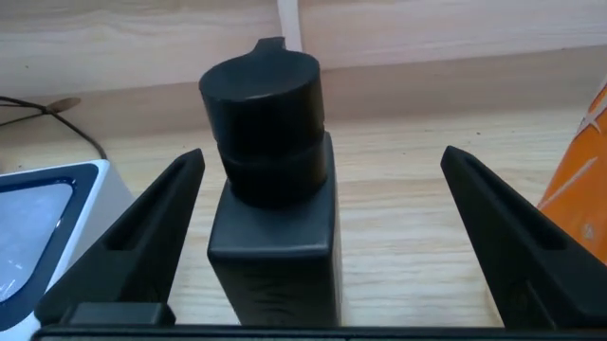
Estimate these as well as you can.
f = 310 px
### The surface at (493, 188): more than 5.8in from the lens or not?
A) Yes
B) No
B

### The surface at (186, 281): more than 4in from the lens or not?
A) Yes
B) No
A

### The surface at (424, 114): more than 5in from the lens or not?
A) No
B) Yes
B

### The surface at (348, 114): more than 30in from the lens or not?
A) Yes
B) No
B

